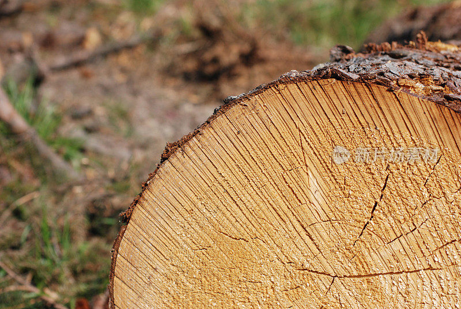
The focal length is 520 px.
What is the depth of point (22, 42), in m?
1.452
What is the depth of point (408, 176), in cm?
49.3
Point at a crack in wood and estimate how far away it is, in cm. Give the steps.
Pixel: (373, 208)
Edge pixels: (353, 246), (388, 165)
Span in pixels = √((388 − 353)² + (246 − 165)²) = 88 px
Real span ≈ 8.6 cm
Distance from the camera = focal length × real span ÷ span in pixels = 520 × 8.6 ÷ 88 = 50.8 cm
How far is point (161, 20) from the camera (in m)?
1.636
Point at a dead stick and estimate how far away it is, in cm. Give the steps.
Pixel: (101, 52)
Edge pixels: (45, 72), (159, 34)
Span in pixels = √((159 − 45)² + (72 − 34)²) = 120 px
Real span ≈ 34.9 cm
Distance from the camera = focal length × real span ÷ span in pixels = 520 × 34.9 ÷ 120 = 151.2 cm
